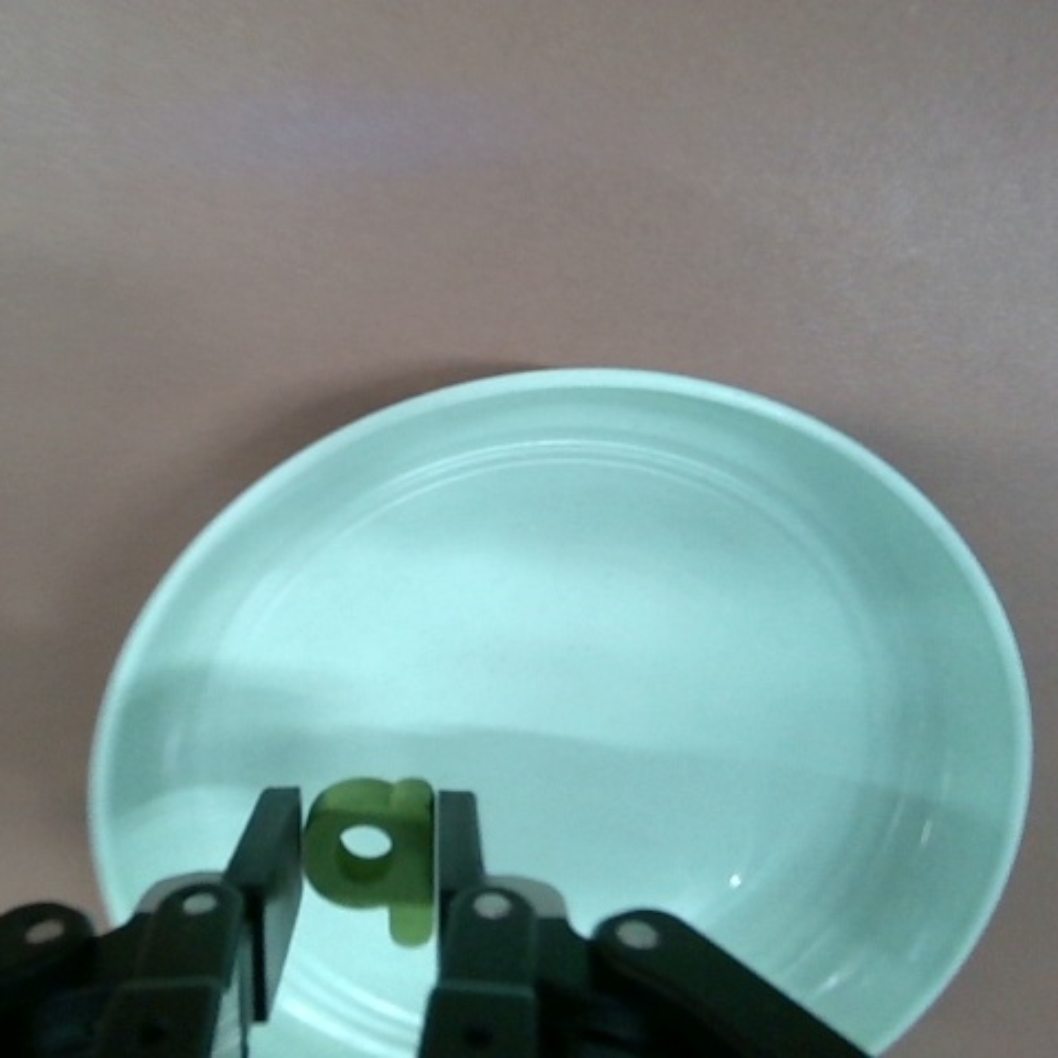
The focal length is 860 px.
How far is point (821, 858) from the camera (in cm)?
20.6
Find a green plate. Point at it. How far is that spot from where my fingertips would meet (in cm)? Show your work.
Where the fingertips would meet: pixel (372, 843), depth ≈ 16.4 cm
Green plate: pixel (635, 607), depth ≈ 18.9 cm
Forward = object depth − fingertip depth = 18.9 − 16.4 = 2.5 cm
Right of the fingertips ≈ 5.7 cm
Down from the fingertips ≈ -4.3 cm
Straight-line distance = √(forward² + right² + down²) = √(2.5² + 5.7² + (-4.3)²) = 7.6 cm
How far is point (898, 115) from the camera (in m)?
0.167
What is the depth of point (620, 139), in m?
0.166
